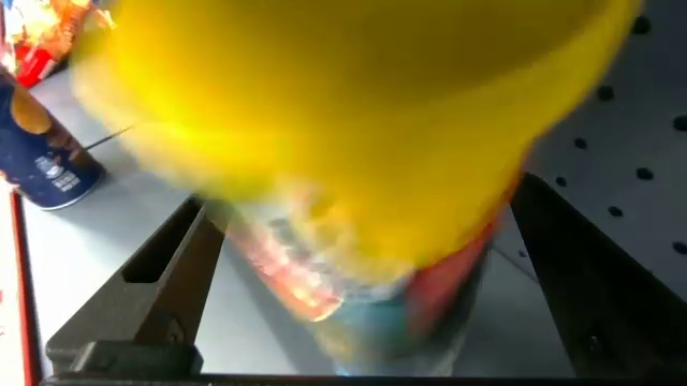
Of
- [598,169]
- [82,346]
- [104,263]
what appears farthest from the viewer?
[104,263]

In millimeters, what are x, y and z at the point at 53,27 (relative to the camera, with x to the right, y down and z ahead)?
(-402, -229, 488)

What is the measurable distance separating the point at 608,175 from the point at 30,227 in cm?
42.4

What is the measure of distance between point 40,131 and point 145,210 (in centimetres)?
10.7

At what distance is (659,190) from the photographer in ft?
0.423

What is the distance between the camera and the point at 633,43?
0.371ft

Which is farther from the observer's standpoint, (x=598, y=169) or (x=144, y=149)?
(x=144, y=149)

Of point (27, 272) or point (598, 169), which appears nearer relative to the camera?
point (598, 169)

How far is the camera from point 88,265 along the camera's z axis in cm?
26.9

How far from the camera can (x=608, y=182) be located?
144 millimetres

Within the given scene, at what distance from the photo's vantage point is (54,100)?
452mm

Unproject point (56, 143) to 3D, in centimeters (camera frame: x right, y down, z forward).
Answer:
(-24.9, -4.3, 30.5)

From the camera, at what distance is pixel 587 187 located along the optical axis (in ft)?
0.499

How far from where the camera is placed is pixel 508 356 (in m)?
0.196

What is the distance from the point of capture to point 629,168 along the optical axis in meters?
0.134

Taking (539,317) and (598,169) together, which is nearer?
(598,169)

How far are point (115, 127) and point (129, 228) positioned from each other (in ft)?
0.547

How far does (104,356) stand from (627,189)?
0.569 ft

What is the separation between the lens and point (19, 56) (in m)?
0.481

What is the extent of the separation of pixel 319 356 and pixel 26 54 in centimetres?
57.7

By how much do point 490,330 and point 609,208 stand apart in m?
0.097

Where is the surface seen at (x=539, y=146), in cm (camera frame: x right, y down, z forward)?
(9.0, -2.1, 16.3)

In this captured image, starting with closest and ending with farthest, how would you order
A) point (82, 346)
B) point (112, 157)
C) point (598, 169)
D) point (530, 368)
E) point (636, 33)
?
point (82, 346)
point (636, 33)
point (598, 169)
point (530, 368)
point (112, 157)
